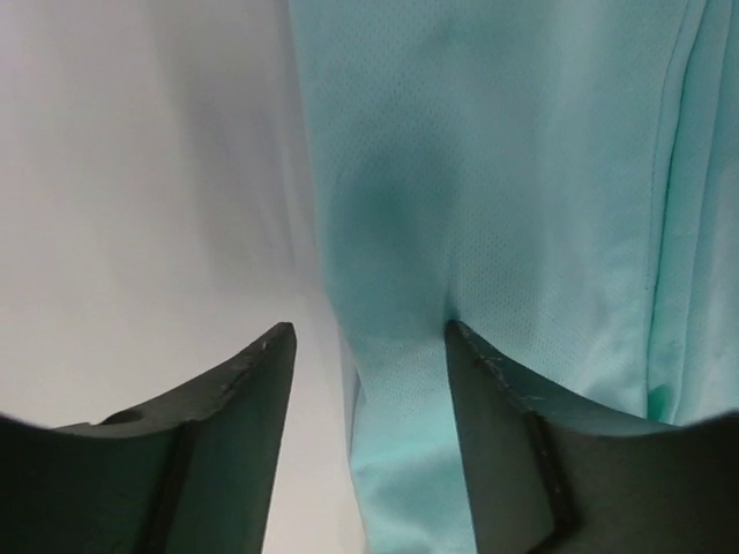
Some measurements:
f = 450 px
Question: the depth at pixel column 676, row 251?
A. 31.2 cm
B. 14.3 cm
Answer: B

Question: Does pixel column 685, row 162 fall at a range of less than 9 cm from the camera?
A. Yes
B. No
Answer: B

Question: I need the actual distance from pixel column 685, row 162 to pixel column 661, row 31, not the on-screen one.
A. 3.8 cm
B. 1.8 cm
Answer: A

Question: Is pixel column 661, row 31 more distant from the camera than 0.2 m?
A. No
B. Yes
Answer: A

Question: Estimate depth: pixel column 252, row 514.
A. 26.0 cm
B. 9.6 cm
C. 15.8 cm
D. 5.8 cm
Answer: B

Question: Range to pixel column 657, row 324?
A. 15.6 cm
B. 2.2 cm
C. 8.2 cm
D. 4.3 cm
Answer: A

